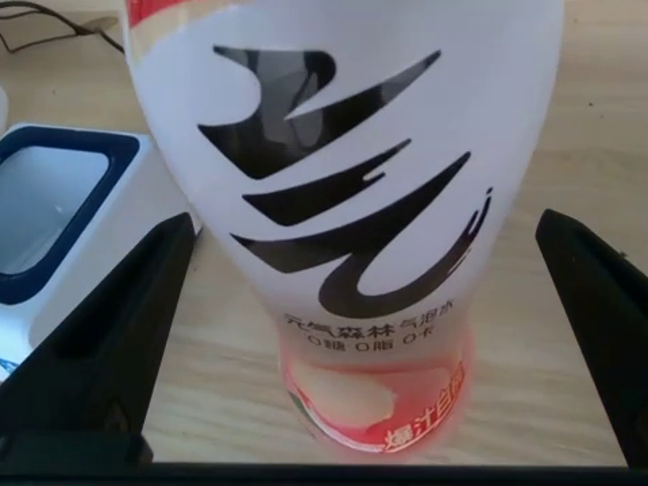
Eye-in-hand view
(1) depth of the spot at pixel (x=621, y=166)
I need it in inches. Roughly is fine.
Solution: 10 inches
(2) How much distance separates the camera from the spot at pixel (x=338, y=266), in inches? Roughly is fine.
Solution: 3 inches
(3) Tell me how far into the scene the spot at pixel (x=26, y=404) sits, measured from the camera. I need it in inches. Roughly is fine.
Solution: 3 inches
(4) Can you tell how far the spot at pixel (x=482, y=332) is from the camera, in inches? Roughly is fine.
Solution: 8 inches
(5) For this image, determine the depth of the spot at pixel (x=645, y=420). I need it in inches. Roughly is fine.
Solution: 3 inches
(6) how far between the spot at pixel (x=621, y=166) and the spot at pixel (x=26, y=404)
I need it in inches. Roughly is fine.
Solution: 11 inches
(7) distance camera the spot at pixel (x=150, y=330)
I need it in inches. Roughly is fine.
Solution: 4 inches
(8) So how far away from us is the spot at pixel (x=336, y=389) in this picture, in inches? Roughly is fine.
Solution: 4 inches
